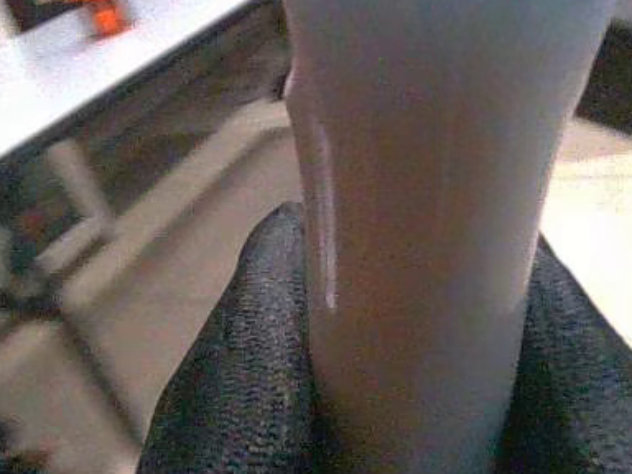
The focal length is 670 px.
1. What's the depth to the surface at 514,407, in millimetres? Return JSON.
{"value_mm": 70}
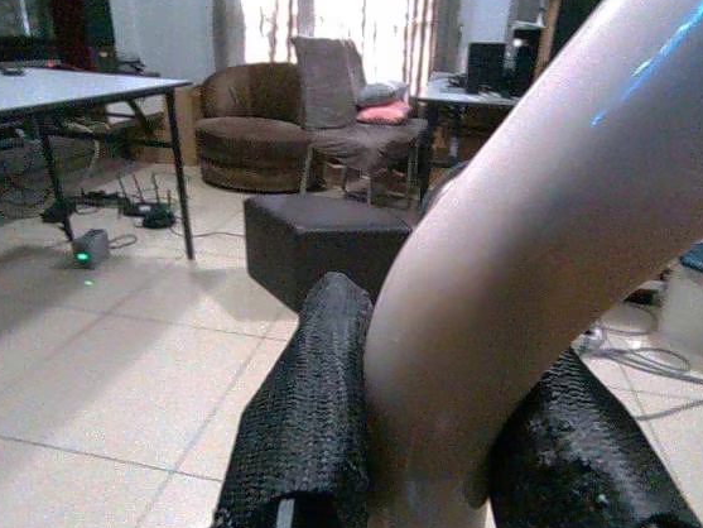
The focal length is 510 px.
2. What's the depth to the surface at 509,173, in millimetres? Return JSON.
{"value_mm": 58}
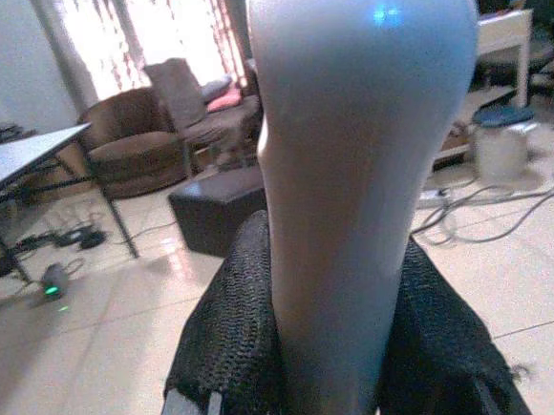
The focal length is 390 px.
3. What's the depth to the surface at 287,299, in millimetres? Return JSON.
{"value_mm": 59}
